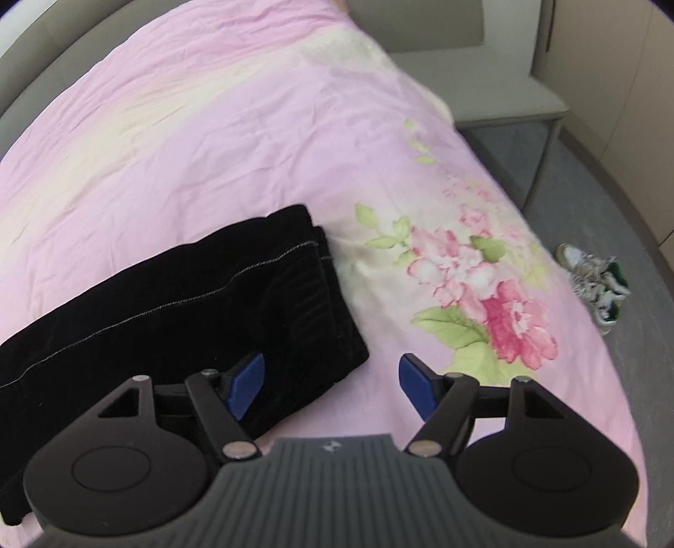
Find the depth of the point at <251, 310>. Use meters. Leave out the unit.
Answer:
0.250
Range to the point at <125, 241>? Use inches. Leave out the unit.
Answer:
13.1
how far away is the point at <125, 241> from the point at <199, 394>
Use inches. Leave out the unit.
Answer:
13.8
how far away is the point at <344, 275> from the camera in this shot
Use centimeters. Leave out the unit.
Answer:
25.9
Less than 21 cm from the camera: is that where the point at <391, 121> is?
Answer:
No
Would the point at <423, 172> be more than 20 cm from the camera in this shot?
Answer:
Yes
